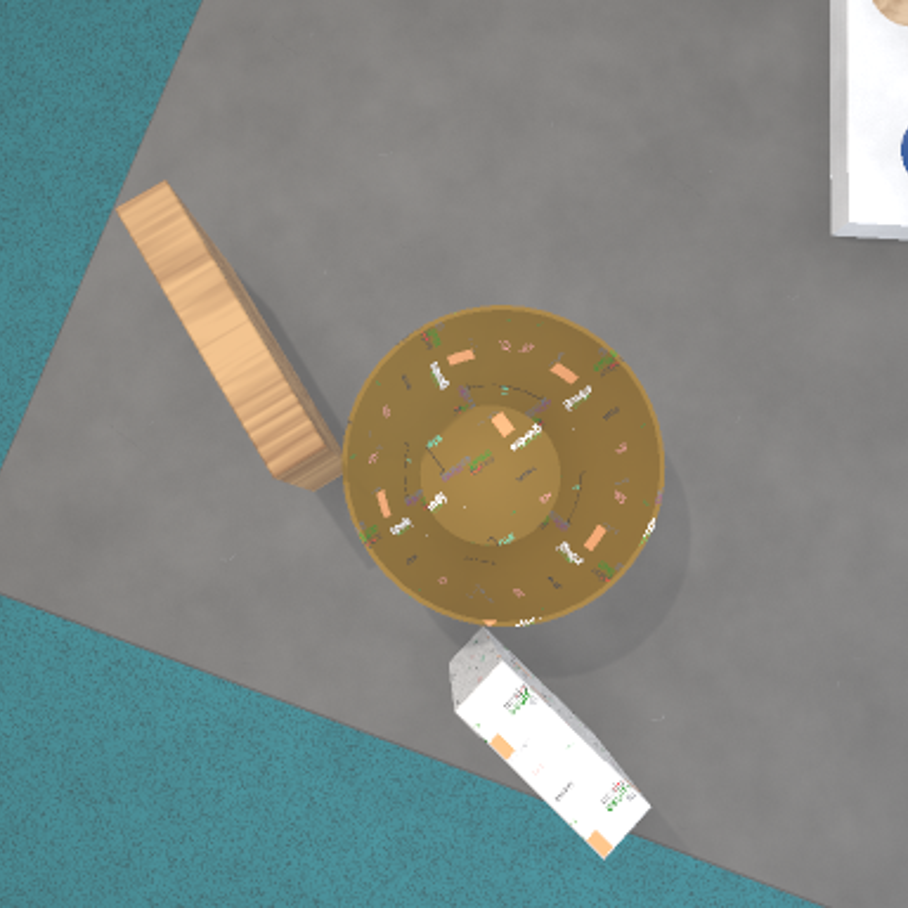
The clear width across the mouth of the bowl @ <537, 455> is 14.0cm.
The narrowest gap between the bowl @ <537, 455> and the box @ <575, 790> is 0.9cm.
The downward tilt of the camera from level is 84°.
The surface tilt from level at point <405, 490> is 64°.
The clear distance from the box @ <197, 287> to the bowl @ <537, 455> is 0.3cm.
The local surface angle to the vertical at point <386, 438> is 24°.
